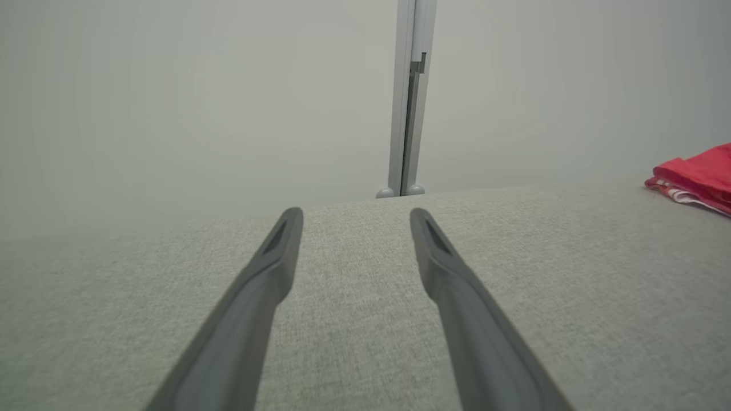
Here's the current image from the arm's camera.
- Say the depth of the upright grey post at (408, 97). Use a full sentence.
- The camera is separated from the upright grey post at (408, 97) by 21.4 inches.
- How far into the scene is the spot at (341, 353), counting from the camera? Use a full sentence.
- The spot at (341, 353) is at a depth of 4.9 inches.
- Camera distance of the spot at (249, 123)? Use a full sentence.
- From where the picture was taken, the spot at (249, 123) is about 18.8 inches away.
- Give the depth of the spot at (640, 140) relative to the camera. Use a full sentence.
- In camera coordinates, the spot at (640, 140) has a depth of 27.2 inches.
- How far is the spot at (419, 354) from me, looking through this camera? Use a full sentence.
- From where the picture was taken, the spot at (419, 354) is about 4.9 inches away.
